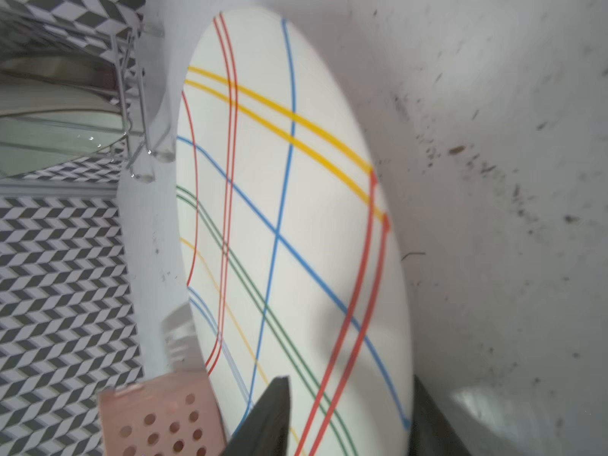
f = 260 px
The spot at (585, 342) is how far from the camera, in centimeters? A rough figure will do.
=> About 6 cm from the camera.
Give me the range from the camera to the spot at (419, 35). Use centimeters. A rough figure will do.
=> Its depth is about 8 cm.
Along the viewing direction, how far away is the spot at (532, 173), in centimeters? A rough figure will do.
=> It's 6 cm away.
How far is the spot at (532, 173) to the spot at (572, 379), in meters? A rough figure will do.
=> I'd say 0.05 m.
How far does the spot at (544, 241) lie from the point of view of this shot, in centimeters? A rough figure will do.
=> 6 cm or so.
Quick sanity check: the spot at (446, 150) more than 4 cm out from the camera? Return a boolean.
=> true
